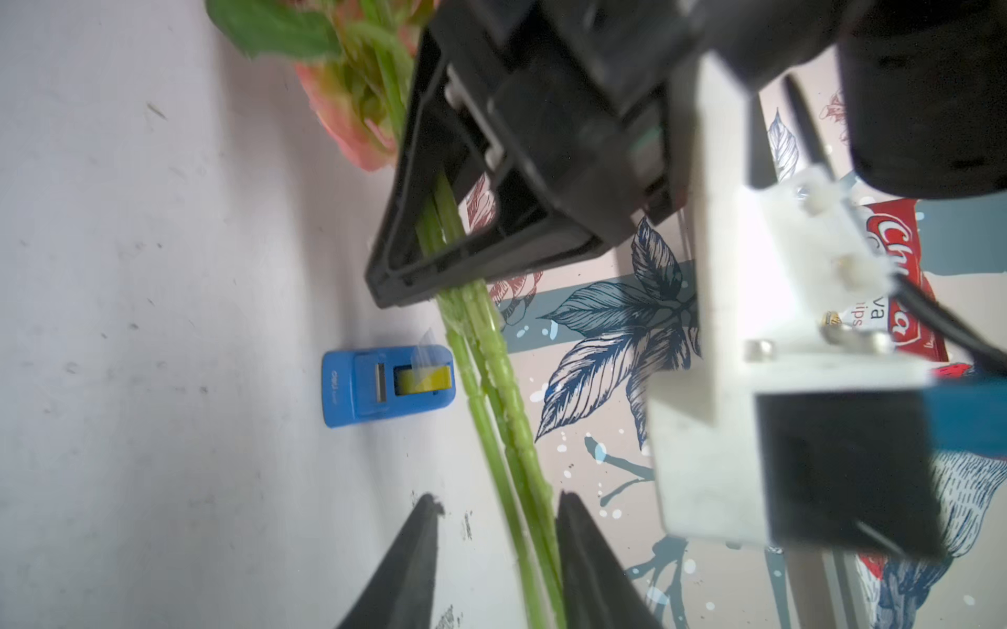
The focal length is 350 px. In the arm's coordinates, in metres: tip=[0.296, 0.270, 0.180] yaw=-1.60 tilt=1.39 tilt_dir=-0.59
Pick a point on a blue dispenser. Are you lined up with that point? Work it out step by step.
Blue dispenser: pixel (386, 386)
Where the gripper would land if lowered straight down: (104, 511)
Gap right in the picture ≈ 0.119 m
Gap up in the picture ≈ 0.083 m
Picture right, in the arm's axes = (cos(yaw), sin(yaw)) = (cos(-1.60), sin(-1.60)) = (-0.029, -1.000)
Picture up, in the arm's axes = (-sin(yaw), cos(yaw)) = (1.000, -0.029)
Move = gap right × picture right + gap up × picture up = 0.119 × (-0.029, -1.000) + 0.083 × (1.000, -0.029) = (0.080, -0.121) m
Goal = tip + move = (0.296, 0.270) + (0.080, -0.121) = (0.376, 0.149) m
Length of the move = √(0.080² + (-0.121)²) = 0.145 m
Lined up (within 0.02 m)? 0.145 ≥ 0.02, so no
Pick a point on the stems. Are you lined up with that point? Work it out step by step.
Stems: pixel (490, 381)
Where the gripper would land if lowered straight down: (104, 511)
Gap right in the picture ≈ 0.000 m
Gap up in the picture ≈ 0.034 m
Picture right, in the arm's axes = (cos(yaw), sin(yaw)) = (cos(-1.60), sin(-1.60)) = (-0.029, -1.000)
Picture up, in the arm's axes = (-sin(yaw), cos(yaw)) = (1.000, -0.029)
Move = gap right × picture right + gap up × picture up = 0.000 × (-0.029, -1.000) + 0.034 × (1.000, -0.029) = (0.034, -0.001) m
Goal = tip + move = (0.296, 0.270) + (0.034, -0.001) = (0.330, 0.269) m
Length of the move = √(0.034² + (-0.001)²) = 0.034 m
Lined up (within 0.02 m)? 0.034 ≥ 0.02, so no
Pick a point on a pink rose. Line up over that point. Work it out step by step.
Pink rose: pixel (348, 125)
Where the gripper would land if lowered straight down: (104, 511)
Gap right in the picture ≈ -0.041 m, ignoring height (the point only appears right of the landing spot because of the viewpoint)
Gap up in the picture ≈ 0.123 m
Picture right, in the arm's axes = (cos(yaw), sin(yaw)) = (cos(-1.60), sin(-1.60)) = (-0.029, -1.000)
Picture up, in the arm's axes = (-sin(yaw), cos(yaw)) = (1.000, -0.029)
Move = gap right × picture right + gap up × picture up = -0.041 × (-0.029, -1.000) + 0.123 × (1.000, -0.029) = (0.124, 0.037) m
Goal = tip + move = (0.296, 0.270) + (0.124, 0.037) = (0.420, 0.307) m
Length of the move = √(0.124² + 0.037²) = 0.129 m
Lined up already (within 0.02 m)? 0.129 ≥ 0.02, so no
